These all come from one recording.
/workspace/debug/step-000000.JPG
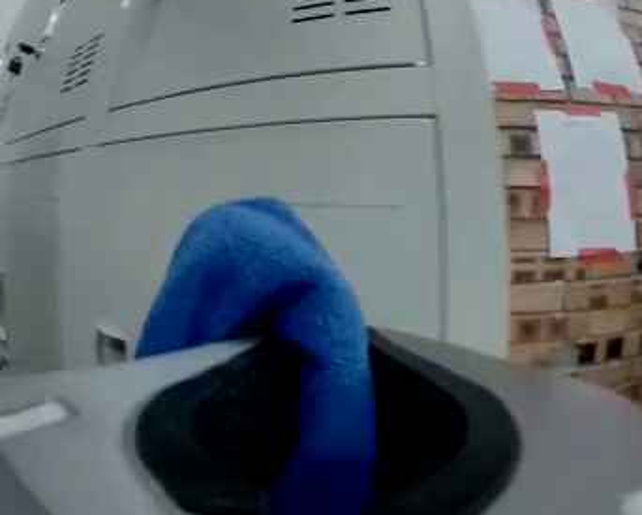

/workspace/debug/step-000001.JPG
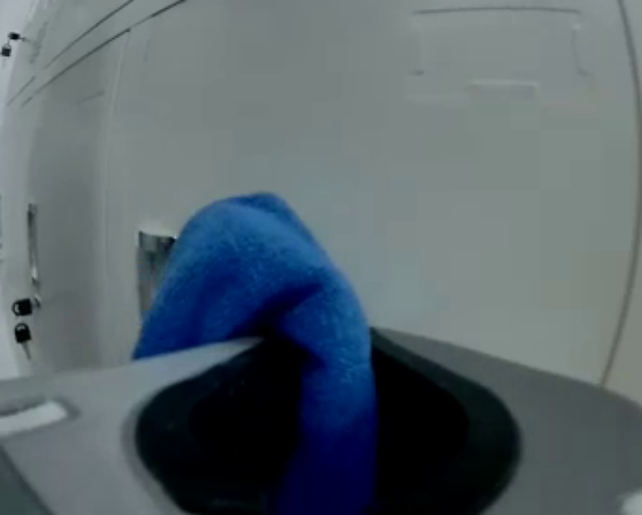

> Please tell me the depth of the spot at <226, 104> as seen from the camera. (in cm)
From the lens, the spot at <226, 104> is about 12.2 cm away.
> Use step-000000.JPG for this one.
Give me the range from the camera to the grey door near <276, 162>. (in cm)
The grey door near <276, 162> has a depth from the camera of 14.9 cm.
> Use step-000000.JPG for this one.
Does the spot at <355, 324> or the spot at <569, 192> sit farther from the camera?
For the spot at <355, 324> versus the spot at <569, 192>, the deeper object is the spot at <569, 192>.
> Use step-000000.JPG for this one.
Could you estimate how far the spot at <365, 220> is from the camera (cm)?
The spot at <365, 220> has a depth from the camera of 13.8 cm.
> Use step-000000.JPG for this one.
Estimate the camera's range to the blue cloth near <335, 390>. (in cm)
The blue cloth near <335, 390> sits 9.2 cm from the camera.
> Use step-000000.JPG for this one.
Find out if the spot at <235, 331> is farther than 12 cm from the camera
no
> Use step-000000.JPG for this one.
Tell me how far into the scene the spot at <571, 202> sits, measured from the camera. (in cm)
Along the camera's viewing axis, the spot at <571, 202> is 44.0 cm out.
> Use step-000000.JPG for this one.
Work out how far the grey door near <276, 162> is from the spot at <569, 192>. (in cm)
The grey door near <276, 162> and the spot at <569, 192> sit about 59.5 cm from each other.
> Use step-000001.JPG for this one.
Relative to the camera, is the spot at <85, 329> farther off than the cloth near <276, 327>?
yes
